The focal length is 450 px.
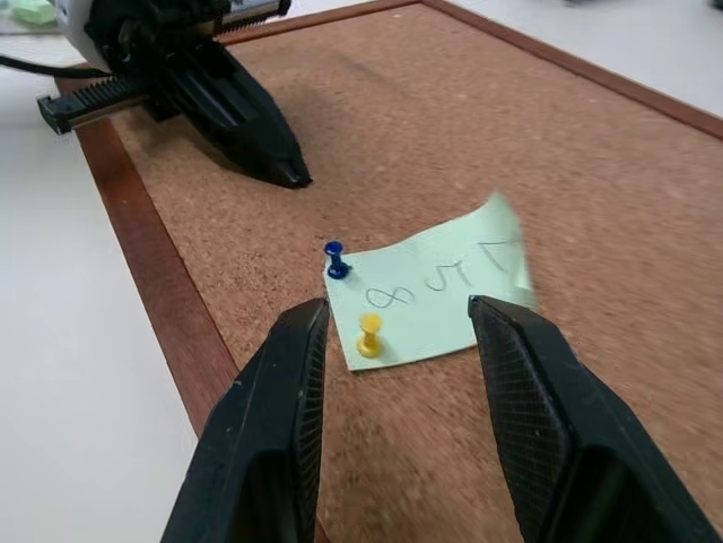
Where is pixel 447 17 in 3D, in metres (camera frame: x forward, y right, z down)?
(0.342, 0.072, -0.196)

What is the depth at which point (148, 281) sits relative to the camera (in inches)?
6.21

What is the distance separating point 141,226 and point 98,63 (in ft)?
0.286

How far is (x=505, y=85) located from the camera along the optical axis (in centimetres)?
26.4

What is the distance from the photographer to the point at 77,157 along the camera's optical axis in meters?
0.218

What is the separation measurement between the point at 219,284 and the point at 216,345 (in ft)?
0.089

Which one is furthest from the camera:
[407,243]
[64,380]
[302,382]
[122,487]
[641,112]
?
[641,112]

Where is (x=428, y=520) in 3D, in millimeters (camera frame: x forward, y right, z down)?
(108, 18, 61)

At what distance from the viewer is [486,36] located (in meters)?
0.317

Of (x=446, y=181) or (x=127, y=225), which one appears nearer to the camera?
(x=127, y=225)

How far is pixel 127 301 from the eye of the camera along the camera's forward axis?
0.517ft

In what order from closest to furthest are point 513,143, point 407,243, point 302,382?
point 302,382 → point 407,243 → point 513,143

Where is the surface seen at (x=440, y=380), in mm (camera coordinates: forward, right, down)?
(134, 25, 33)

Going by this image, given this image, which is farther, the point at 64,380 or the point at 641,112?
the point at 641,112

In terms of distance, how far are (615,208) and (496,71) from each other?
135 mm

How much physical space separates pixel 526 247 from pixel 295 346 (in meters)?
0.126

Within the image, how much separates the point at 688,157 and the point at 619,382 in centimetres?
14.6

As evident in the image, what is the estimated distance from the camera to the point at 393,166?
20.8cm

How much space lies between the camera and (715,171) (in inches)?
8.17

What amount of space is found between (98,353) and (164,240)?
0.049 metres

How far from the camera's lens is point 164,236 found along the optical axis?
174 millimetres

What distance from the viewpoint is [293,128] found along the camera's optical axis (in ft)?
0.757
